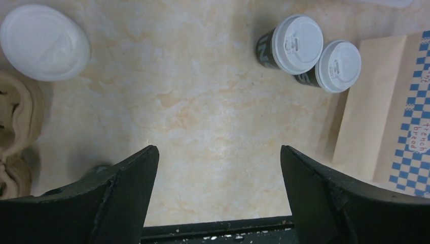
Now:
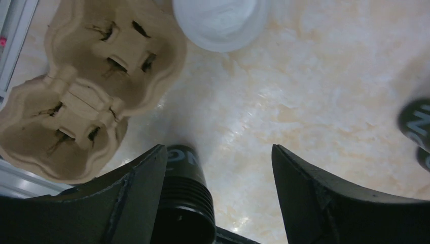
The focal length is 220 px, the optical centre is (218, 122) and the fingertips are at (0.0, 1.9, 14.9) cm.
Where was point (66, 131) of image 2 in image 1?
out of view
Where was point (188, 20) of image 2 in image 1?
[33, 68]
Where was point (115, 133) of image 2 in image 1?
[8, 175]
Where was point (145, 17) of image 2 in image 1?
out of view
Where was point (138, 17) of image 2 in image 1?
out of view
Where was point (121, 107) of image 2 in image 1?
[1, 151]
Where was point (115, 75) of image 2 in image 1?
out of view
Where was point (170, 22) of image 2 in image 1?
[9, 75]
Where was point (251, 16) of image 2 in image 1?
[77, 43]
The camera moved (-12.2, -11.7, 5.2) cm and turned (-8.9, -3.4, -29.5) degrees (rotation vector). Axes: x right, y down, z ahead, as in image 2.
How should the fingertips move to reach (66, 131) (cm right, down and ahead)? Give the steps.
In image 1: out of view, so can't triangulate
Depth ~ 25.2 cm
Right of the camera ~ -17.7 cm
Down from the camera ~ 1.1 cm
Offset = (right, down, depth) - fingertips = (-17.7, 1.1, 25.2) - (0.0, 1.9, 14.9) = (-17.7, -0.8, 10.3) cm
Is that point where the fingertips would close? no
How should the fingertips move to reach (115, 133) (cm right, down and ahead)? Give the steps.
In image 1: (8, 175)
Lens distortion: small
Without the rotation = (8, 175) rotated by (8.9, 3.4, 29.5) degrees = (38, 38)
Parallax in y = 38 - 133 = -95 px
Pixels from centre = 38 - 122 = -84 px
Depth = (focal length * move down - pixels from centre * move ahead) / parallax = (220 * (-11.7) - (-84) * 5.2) / (-95) = (-2574 - (-436.8)) / (-95) = -2137.2 / (-95) = 22.5 cm
Right of the camera = (x - centre x) * depth / focal length = (115 - 218) * 22.5 / 220 = -10.5 cm
Down from the camera = (y - centre y) * depth / focal length = (133 - 122) * 22.5 / 220 = 1.1 cm
Offset = (right, down, depth) - fingertips = (-10.5, 1.1, 22.5) - (0.0, 1.9, 14.9) = (-10.5, -0.8, 7.6) cm
Is that point where the fingertips would close? no
